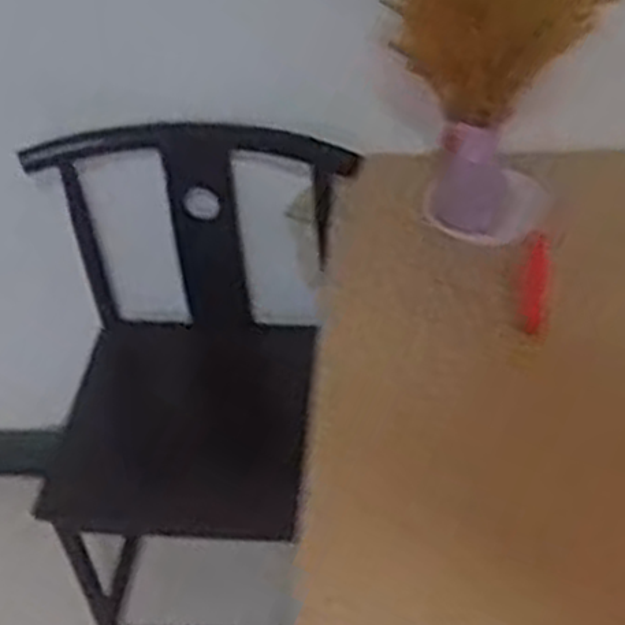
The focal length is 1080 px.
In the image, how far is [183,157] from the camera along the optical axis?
1541 millimetres

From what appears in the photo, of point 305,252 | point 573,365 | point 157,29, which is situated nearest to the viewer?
point 573,365

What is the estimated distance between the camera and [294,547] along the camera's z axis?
1.466m

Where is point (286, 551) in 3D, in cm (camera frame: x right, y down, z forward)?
(-3.6, 33.6, 150.1)

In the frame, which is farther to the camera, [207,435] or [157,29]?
[207,435]

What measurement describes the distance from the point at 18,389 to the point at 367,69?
0.918m

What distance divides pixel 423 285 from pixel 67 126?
66.3cm

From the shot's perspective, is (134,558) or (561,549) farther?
(134,558)

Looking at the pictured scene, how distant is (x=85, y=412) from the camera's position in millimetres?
1866

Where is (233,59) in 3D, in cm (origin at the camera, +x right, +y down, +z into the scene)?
(-11.0, -35.2, 151.2)

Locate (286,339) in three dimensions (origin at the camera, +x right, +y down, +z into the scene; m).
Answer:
(-0.043, 0.046, 1.786)

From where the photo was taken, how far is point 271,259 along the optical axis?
5.481 ft

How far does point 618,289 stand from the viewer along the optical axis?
4.498 ft

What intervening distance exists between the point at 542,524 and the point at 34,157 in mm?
868

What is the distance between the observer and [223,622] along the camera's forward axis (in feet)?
5.292

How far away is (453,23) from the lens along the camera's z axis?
4.096 feet

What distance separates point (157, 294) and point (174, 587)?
46.5cm

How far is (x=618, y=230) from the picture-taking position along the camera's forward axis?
1422 millimetres

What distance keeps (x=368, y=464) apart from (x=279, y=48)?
0.570 metres

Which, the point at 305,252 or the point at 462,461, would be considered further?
the point at 305,252

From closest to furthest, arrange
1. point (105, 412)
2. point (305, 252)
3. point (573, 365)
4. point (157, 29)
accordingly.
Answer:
1. point (573, 365)
2. point (157, 29)
3. point (305, 252)
4. point (105, 412)

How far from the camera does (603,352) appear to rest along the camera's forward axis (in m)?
1.325

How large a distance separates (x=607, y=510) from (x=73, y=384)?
0.956 m
